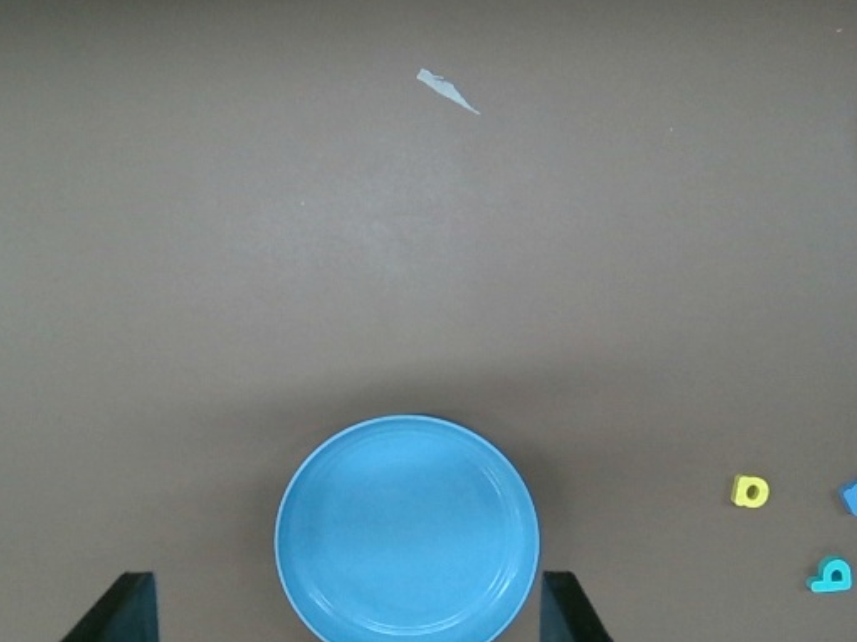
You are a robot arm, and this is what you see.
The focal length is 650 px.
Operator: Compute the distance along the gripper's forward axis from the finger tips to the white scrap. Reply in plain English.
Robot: Roughly 34 centimetres ahead of the tips.
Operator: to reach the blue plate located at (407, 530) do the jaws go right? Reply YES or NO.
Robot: YES
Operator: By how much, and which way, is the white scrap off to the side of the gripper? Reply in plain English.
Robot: Close to 5 centimetres to the right.
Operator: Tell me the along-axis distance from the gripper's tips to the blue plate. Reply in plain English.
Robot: 33 centimetres forward.
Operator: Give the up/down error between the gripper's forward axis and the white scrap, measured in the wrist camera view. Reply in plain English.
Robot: 22 centimetres up.
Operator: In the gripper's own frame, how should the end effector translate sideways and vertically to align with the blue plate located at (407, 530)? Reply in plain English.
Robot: The gripper should go 2 centimetres to the right and 11 centimetres down.
